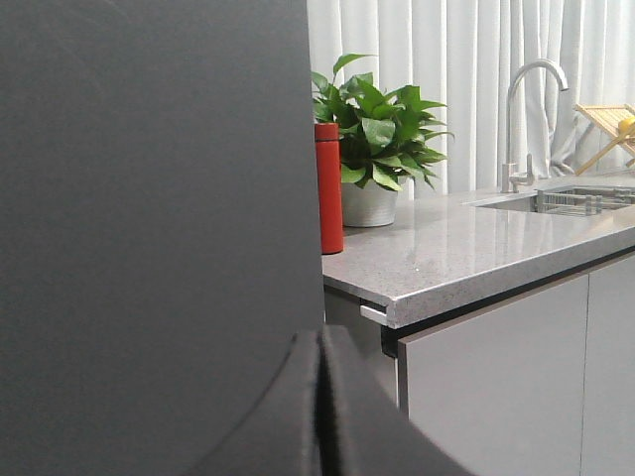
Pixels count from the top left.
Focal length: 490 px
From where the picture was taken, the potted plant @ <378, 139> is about 1005mm away.
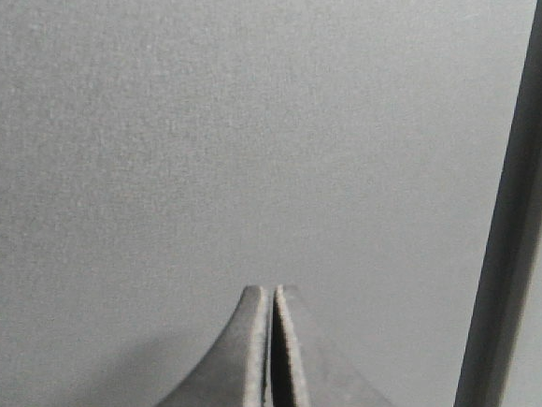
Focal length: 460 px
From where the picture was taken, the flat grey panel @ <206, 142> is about 160mm away.
